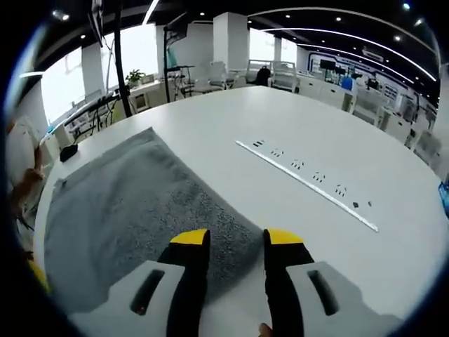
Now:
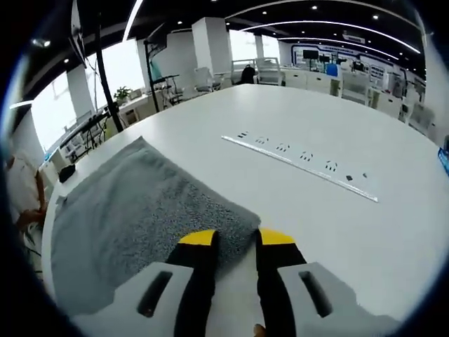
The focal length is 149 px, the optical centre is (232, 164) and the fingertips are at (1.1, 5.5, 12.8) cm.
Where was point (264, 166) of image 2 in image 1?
[276, 180]
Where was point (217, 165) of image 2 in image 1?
[230, 173]
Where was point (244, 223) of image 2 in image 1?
[254, 240]
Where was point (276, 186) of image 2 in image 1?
[286, 204]
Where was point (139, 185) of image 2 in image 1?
[147, 182]
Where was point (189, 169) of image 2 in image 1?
[202, 175]
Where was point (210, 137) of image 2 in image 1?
[222, 140]
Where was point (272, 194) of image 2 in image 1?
[282, 212]
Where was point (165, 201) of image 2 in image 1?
[174, 207]
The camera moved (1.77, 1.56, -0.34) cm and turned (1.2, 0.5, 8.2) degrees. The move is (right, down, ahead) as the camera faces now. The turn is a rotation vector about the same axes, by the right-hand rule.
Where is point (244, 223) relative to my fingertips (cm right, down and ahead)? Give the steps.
In image 1: (254, 240)
Lens distortion: too large to triangulate
Estimated depth ~ 13.1 cm
Right of the camera ~ 1.1 cm
Down from the camera ~ 5.6 cm
Offset = (right, down, depth) - fingertips = (1.1, 5.6, 13.1) - (1.1, 5.5, 12.8) = (0.0, 0.1, 0.3) cm
Between the fingers? yes
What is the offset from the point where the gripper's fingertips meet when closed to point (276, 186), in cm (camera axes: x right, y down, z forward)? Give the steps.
In image 1: (286, 204)
Lens distortion: too large to triangulate
Estimated depth ~ 16.8 cm
Right of the camera ~ 5.1 cm
Down from the camera ~ 2.6 cm
Offset = (right, down, depth) - fingertips = (5.1, 2.6, 16.8) - (1.1, 5.5, 12.8) = (4.0, -2.9, 4.0) cm
Between the fingers? no
